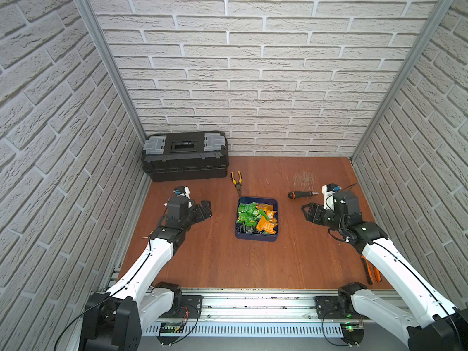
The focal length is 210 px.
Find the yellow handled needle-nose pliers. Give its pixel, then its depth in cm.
(238, 185), 109.2 cm
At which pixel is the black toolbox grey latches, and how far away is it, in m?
(188, 156), 0.996 m
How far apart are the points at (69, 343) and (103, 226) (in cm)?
38.0
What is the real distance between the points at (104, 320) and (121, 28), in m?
0.920
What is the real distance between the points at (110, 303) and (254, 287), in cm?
51.6
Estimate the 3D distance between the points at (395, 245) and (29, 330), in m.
1.296
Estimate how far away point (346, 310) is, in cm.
67.4
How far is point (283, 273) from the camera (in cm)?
83.5
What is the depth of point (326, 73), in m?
0.902
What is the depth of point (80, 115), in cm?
71.0
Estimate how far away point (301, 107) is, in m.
1.028
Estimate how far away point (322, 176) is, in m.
1.159
